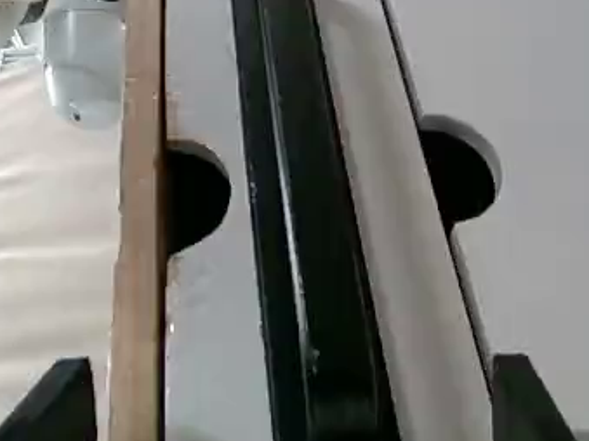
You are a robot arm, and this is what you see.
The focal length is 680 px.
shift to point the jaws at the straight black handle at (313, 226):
Right by 3 mm and up by 30 mm
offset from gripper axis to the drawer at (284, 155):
Left by 4 mm and up by 45 mm
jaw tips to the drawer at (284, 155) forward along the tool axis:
17 mm
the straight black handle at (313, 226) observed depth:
156 mm
